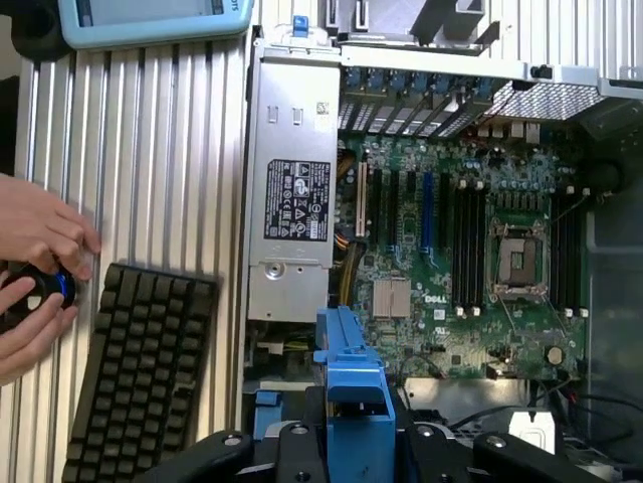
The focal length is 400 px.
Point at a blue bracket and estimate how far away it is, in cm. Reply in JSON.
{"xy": [360, 440], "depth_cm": 10.1}
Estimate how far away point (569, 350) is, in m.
0.48
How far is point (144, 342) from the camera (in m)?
0.44
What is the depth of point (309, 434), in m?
0.10
